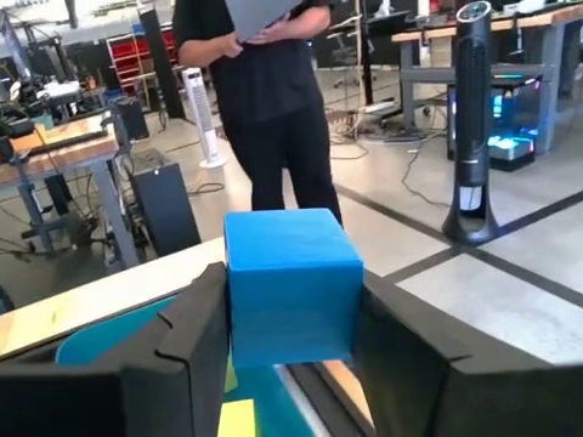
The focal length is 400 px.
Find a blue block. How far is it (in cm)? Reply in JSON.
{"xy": [294, 260], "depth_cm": 8.6}
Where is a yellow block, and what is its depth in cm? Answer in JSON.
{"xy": [237, 414], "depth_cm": 22.5}
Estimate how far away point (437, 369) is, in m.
0.061
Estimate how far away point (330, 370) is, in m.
0.265
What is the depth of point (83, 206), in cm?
273.1
